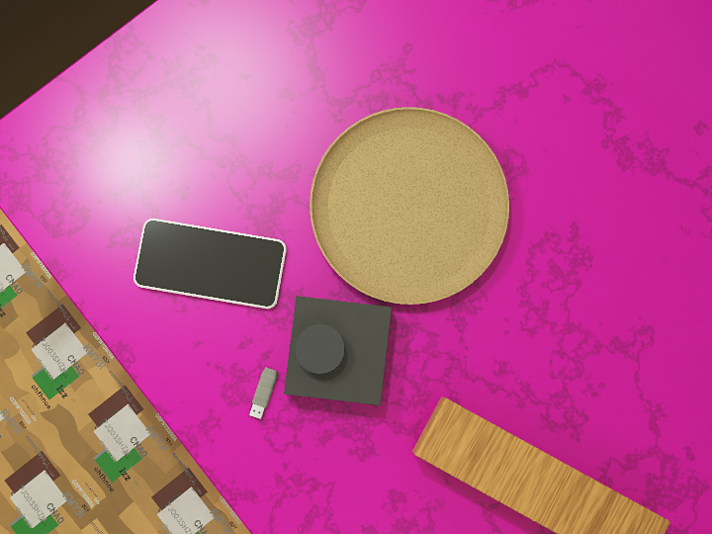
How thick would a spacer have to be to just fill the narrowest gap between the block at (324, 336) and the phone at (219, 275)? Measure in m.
~0.019 metres
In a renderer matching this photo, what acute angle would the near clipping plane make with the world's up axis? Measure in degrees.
~84 degrees
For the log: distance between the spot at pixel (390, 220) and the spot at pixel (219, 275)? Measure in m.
~0.179 metres
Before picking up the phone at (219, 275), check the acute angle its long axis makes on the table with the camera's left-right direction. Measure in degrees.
~10 degrees
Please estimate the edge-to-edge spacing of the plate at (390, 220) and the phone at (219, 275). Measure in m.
~0.033 metres
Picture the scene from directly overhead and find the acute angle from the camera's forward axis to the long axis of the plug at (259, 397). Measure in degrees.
~19 degrees
